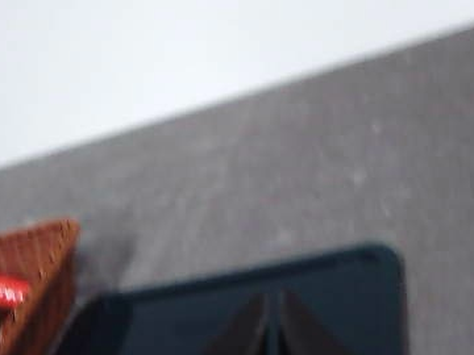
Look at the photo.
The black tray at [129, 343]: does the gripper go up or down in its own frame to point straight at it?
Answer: Go down.
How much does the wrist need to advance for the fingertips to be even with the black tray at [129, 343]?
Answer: The black tray at [129, 343] is 10.2 in ahead.
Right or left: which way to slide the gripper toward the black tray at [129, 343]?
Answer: Pretty sure it's left.
